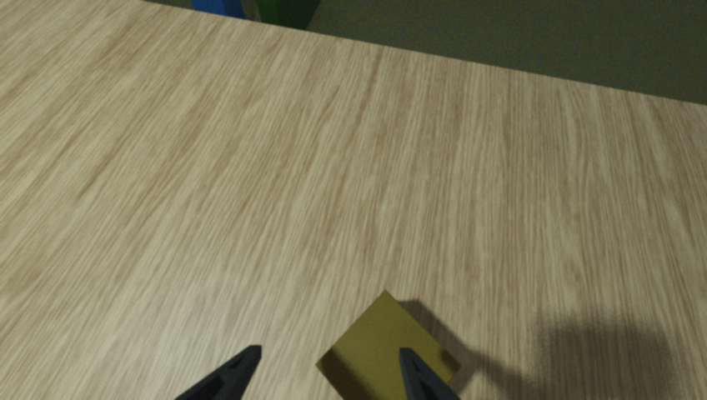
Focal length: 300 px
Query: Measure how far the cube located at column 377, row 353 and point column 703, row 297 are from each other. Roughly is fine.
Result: about 11 in
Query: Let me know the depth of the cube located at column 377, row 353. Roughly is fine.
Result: about 6 in
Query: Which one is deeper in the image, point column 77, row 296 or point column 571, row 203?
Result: point column 571, row 203
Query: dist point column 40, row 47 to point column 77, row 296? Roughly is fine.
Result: about 12 in
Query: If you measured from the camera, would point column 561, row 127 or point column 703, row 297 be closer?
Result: point column 703, row 297
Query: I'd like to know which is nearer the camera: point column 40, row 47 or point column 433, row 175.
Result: point column 433, row 175
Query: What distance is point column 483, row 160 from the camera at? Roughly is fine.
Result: about 11 in
